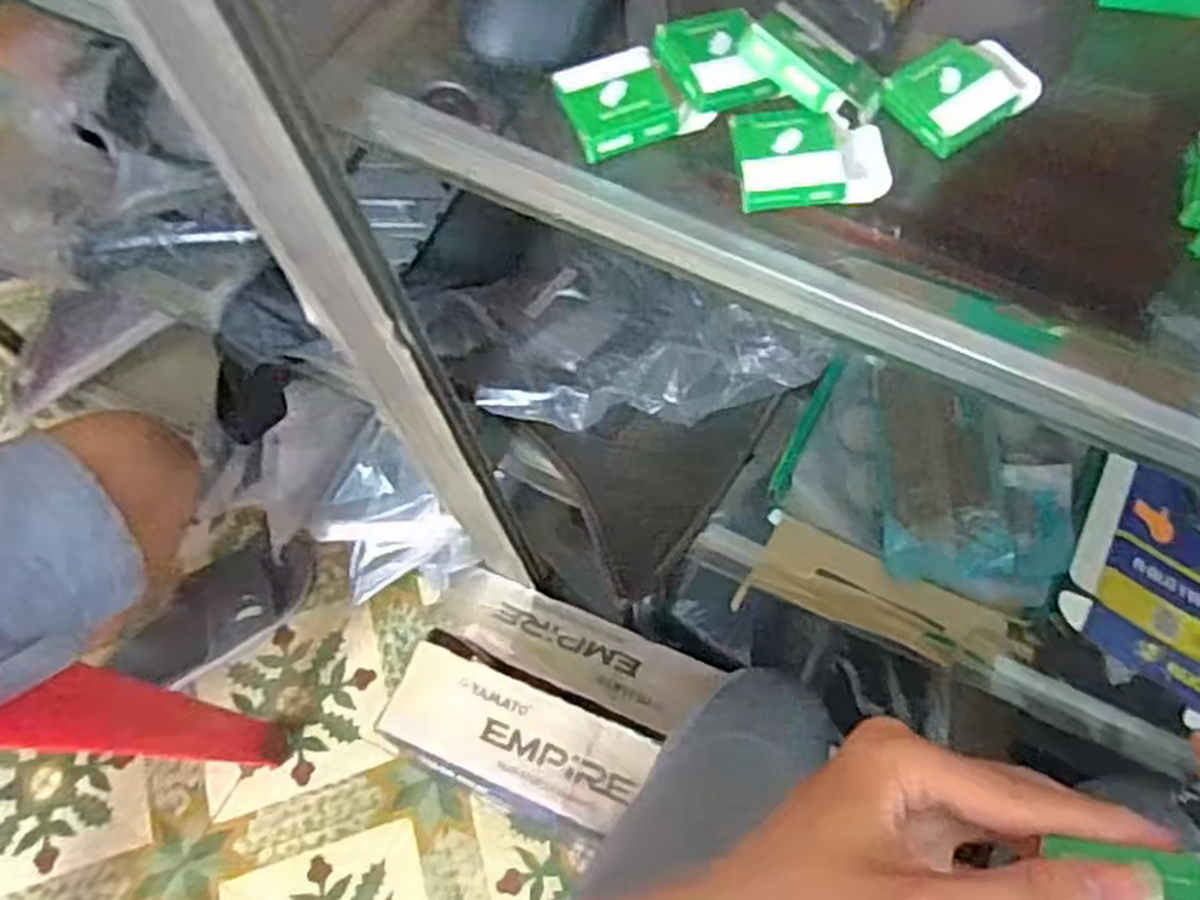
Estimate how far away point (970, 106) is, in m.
0.440
